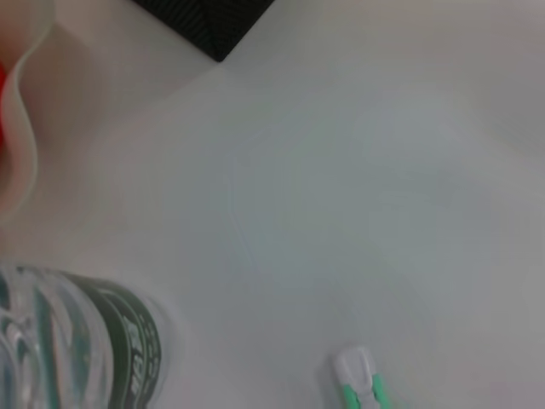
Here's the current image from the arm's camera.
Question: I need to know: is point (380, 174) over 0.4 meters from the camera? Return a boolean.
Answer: False

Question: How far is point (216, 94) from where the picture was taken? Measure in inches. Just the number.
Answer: 9.4

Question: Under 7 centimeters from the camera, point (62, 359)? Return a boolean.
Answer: False

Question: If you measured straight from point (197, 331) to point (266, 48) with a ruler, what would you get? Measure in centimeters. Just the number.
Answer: 13.2

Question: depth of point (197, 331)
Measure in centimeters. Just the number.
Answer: 21.6

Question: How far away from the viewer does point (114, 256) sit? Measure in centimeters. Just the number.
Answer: 22.5

